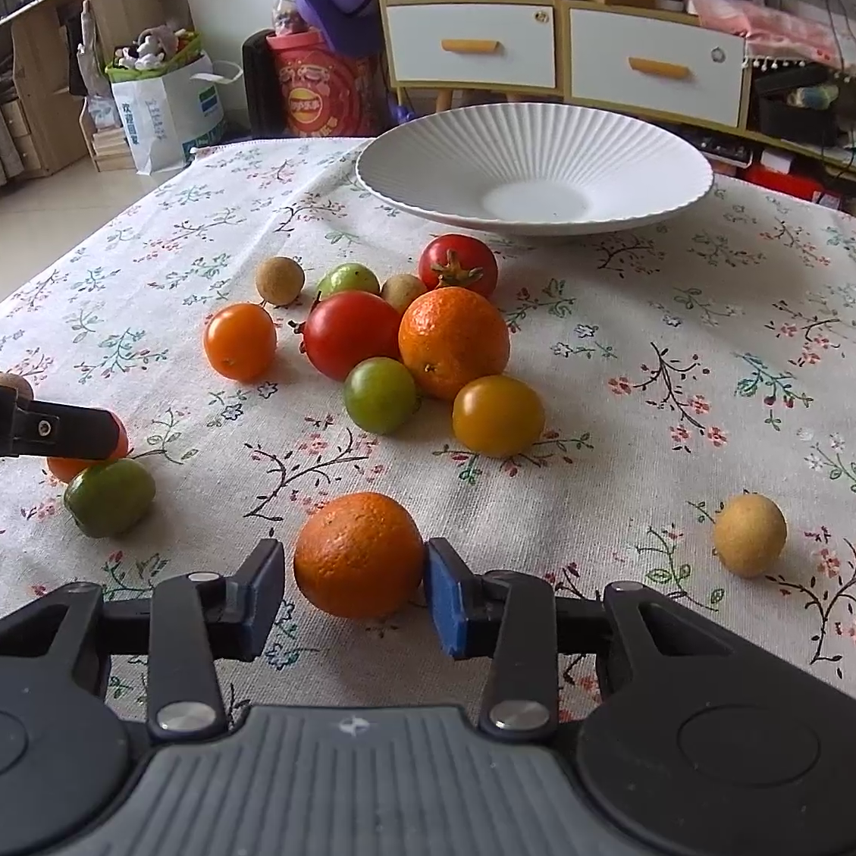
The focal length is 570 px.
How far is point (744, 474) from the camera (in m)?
0.171
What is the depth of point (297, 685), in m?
0.146
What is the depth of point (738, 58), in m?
0.712
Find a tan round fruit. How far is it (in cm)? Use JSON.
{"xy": [750, 526], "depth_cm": 13.6}
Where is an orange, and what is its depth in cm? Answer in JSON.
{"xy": [358, 556], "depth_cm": 12.6}
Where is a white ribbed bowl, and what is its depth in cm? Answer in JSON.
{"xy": [535, 170], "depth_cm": 33.7}
